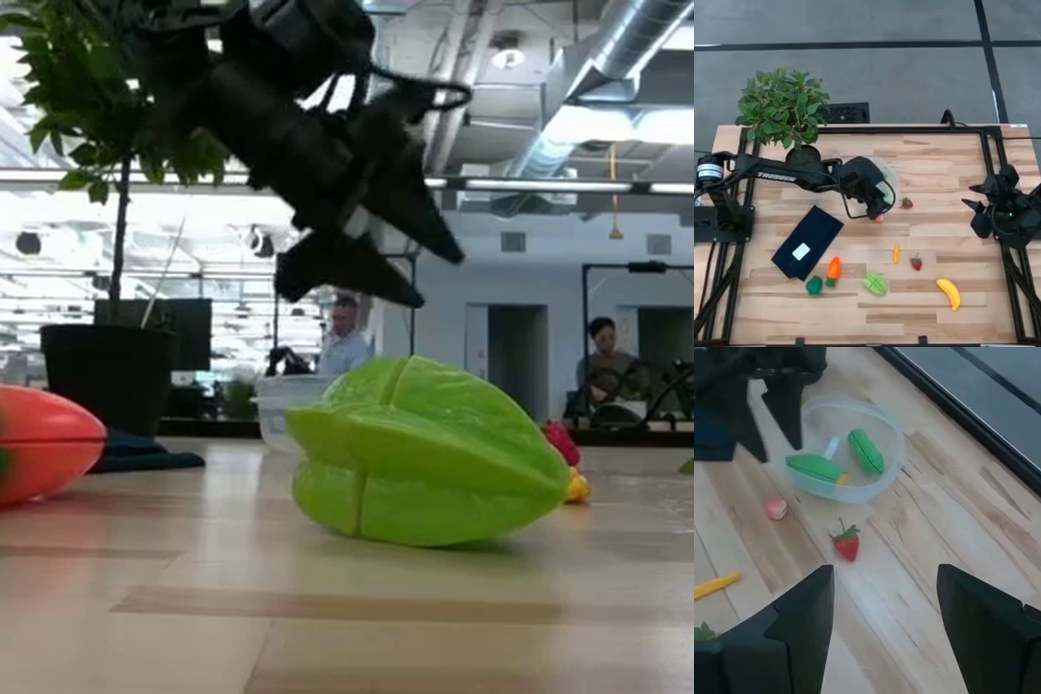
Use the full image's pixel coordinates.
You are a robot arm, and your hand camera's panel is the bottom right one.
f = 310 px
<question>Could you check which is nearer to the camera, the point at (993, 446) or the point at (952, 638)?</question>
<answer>point at (952, 638)</answer>
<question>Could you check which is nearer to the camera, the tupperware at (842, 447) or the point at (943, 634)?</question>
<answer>point at (943, 634)</answer>
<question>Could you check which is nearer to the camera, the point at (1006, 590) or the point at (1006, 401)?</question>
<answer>point at (1006, 590)</answer>
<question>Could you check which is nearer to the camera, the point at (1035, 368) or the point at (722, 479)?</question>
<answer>point at (722, 479)</answer>
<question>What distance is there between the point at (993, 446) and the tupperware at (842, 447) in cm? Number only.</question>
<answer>24.5</answer>
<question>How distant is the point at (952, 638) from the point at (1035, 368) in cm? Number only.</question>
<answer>264.9</answer>
